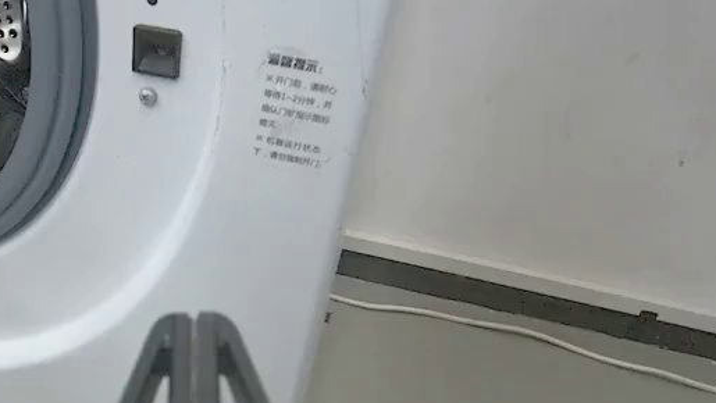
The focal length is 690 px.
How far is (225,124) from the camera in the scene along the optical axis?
29.5 centimetres

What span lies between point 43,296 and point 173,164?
0.136 metres

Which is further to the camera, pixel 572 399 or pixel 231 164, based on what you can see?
pixel 572 399

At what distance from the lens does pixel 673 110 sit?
0.822m

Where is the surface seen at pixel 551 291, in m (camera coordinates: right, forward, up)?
(0.235, 0.933, -0.115)

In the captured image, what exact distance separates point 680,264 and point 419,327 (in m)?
0.302

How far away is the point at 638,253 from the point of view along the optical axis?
2.969ft

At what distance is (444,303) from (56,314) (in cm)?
64.9

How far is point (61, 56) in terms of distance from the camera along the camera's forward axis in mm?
307

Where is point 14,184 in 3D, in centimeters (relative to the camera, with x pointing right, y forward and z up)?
(-18.3, 34.1, 1.3)

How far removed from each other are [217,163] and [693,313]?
0.785 metres

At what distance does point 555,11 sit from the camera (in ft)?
2.581

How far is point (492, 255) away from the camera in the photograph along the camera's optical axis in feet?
3.067

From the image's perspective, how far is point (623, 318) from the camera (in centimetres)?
93.8

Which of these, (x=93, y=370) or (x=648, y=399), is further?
(x=648, y=399)

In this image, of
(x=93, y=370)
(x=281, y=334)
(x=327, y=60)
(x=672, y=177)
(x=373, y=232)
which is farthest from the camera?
(x=373, y=232)

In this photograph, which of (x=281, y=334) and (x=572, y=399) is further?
(x=572, y=399)

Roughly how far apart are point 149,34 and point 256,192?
84 mm

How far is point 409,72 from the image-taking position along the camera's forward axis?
2.738ft

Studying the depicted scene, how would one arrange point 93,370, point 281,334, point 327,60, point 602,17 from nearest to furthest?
point 327,60
point 281,334
point 93,370
point 602,17

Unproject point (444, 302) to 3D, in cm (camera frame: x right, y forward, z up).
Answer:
(11.1, 96.1, -13.6)

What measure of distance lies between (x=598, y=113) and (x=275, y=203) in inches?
23.68

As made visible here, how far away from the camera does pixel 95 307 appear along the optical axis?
1.239 ft
